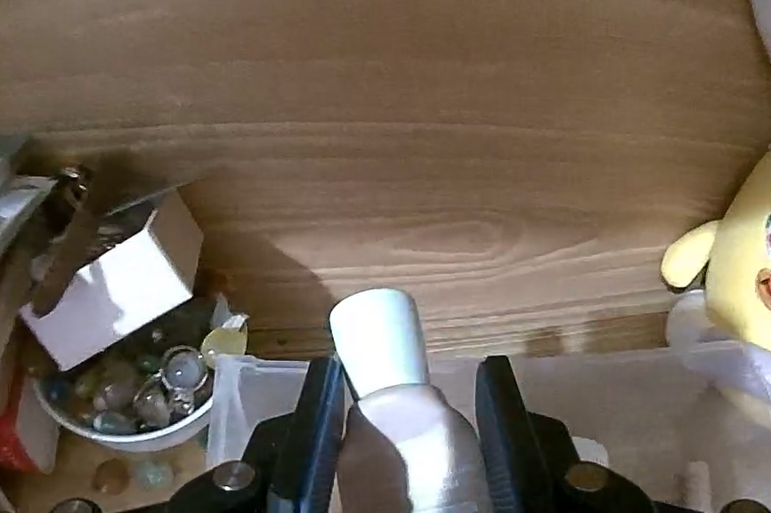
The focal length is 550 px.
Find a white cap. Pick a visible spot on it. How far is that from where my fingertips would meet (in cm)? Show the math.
Where the fingertips would meet: pixel (410, 378), depth: about 13.1 cm
White cap: pixel (375, 325), depth: about 11.9 cm
Forward = object depth - fingertip depth = 11.9 - 13.1 = -1.2 cm
Right of the fingertips: about -0.8 cm
Down from the fingertips: about -1.5 cm
Straight-line distance = sqrt(forward^2 + right^2 + down^2) = sqrt((-1.2)^2 + (-0.8)^2 + (-1.5)^2) = 2.1 cm
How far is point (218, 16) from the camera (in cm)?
20.5
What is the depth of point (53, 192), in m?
0.211
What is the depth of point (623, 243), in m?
0.346
